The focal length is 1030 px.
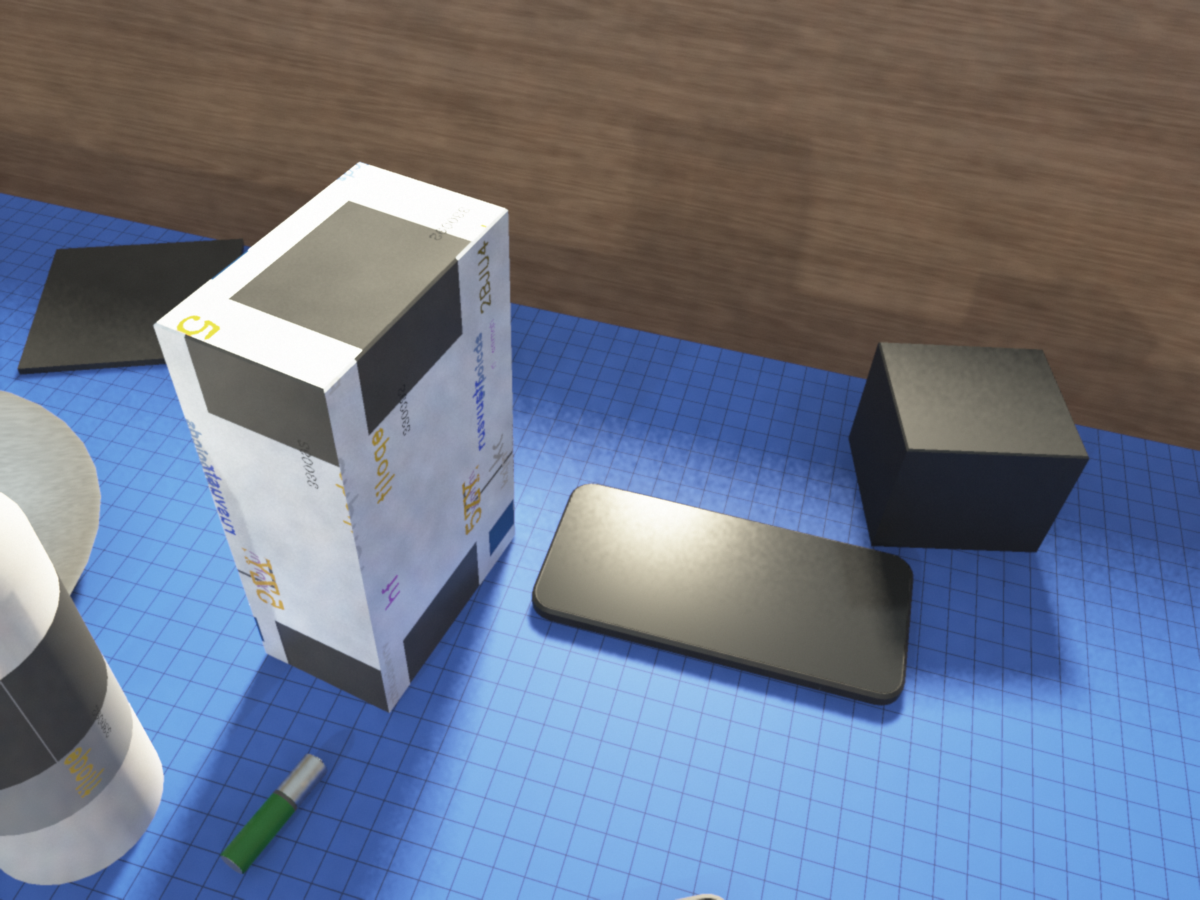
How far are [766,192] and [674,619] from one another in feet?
1.206

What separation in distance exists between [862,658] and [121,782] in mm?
277

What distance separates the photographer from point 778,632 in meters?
0.426

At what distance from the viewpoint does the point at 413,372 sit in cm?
32.1

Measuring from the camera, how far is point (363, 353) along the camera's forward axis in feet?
0.950

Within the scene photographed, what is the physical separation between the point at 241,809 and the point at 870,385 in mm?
320

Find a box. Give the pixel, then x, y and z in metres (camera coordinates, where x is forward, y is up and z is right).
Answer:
(357,422), at (0.300, 0.008, -0.070)

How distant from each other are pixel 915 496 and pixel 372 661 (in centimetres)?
23.6

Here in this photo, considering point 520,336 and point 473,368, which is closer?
point 473,368

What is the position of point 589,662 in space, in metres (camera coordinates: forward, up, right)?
(0.422, -0.087, -0.004)

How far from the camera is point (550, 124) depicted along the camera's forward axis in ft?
2.301

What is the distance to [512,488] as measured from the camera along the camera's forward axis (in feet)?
1.444

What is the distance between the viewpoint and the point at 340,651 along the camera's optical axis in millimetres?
384

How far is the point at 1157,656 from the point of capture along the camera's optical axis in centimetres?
43.6

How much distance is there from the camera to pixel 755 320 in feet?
2.521

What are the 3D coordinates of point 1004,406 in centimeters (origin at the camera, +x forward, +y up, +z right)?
(44.5, 1.9, 17.4)

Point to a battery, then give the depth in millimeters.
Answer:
(274, 813), 362 millimeters

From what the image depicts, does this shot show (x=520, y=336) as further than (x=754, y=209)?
No

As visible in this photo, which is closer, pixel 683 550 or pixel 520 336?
pixel 683 550
